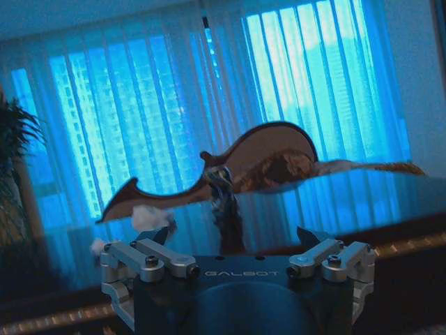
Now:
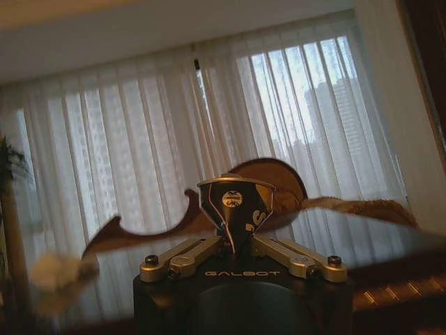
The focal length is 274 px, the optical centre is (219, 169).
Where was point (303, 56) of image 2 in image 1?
[316, 15]
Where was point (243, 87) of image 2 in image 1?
[253, 47]
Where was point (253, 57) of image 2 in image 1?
[264, 15]
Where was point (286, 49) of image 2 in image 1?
[299, 8]
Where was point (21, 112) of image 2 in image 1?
[24, 71]
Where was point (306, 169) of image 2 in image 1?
[314, 131]
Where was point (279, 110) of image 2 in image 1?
[290, 72]
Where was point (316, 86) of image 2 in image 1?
[327, 48]
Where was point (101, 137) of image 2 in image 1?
[109, 95]
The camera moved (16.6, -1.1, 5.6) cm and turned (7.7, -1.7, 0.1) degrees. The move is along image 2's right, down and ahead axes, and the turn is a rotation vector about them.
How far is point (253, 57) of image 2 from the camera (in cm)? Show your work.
In image 1: (264, 15)
Lens distortion: small
With the camera's turn undone = (264, 15) rotated by (-7.7, 1.7, -0.1) degrees = (269, 60)
Disparity in x = 269 - 253 = 16 px
Pixels from centre = 269 - 219 = 50 px
Depth = (focal length * move right - pixels from centre * move ahead) / disparity = (274 * 16.6 - 50 * 5.6) / 16 = (4548.4 - 280) / 16 = 4268.4 / 16 = 266.8 cm
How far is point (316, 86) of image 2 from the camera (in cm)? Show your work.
In image 1: (327, 48)
Lens distortion: small
With the camera's turn undone = (327, 48) rotated by (-7.7, 1.7, -0.1) degrees = (331, 88)
Disparity in x = 331 - 316 = 15 px
Pixels from centre = 331 - 219 = 112 px
Depth = (focal length * move right - pixels from centre * move ahead) / disparity = (274 * 16.6 - 112 * 5.6) / 15 = (4548.4 - 627.2) / 15 = 3921.2 / 15 = 261.4 cm
